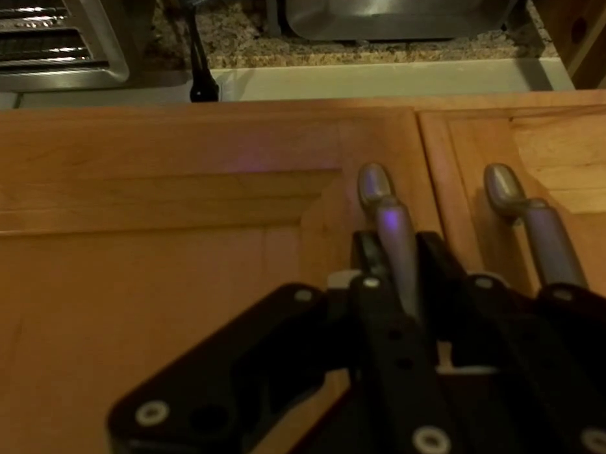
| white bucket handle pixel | No white bucket handle in view |
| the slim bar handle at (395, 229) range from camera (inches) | 6.4 |
